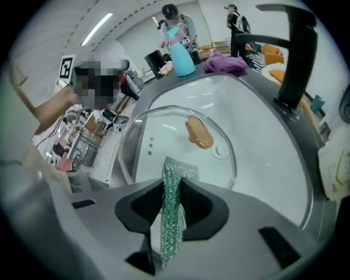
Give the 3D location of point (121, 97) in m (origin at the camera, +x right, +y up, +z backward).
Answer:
(-2.350, 1.802, -3.053)

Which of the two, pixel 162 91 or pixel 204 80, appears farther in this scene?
pixel 162 91

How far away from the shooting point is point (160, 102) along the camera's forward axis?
10.94 inches

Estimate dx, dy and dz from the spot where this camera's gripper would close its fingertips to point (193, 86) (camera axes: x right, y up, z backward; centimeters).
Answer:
(7.0, 23.3, -14.6)

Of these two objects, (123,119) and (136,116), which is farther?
(123,119)

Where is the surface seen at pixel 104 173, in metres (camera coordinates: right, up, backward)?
(-1.590, -0.789, -1.450)

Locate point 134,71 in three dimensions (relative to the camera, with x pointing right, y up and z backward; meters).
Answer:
(-1.759, 2.906, -2.769)

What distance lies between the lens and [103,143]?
2086 millimetres

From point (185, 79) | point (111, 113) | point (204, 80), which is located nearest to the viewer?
point (204, 80)

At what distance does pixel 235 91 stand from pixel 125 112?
3.253 m

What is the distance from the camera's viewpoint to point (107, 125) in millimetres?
2031

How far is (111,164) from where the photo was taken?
150.0cm

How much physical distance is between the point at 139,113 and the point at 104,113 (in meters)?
2.375

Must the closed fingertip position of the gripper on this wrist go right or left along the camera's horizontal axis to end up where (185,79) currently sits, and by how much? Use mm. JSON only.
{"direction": "right", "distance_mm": 47}

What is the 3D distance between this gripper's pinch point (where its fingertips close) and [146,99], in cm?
32.4

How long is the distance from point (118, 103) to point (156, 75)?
194.8cm

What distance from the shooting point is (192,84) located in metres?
0.255

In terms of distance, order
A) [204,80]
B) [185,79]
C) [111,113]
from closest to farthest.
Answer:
1. [204,80]
2. [185,79]
3. [111,113]

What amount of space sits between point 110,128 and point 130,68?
3.053 m

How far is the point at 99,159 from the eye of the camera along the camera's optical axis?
180.8cm

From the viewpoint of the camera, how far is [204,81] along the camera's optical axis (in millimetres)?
238

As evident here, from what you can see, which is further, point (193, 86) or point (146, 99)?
point (146, 99)

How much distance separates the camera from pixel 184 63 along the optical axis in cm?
24.8

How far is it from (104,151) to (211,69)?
2.702 m

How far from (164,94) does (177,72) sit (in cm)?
12.6

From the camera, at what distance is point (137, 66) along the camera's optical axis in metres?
2.897
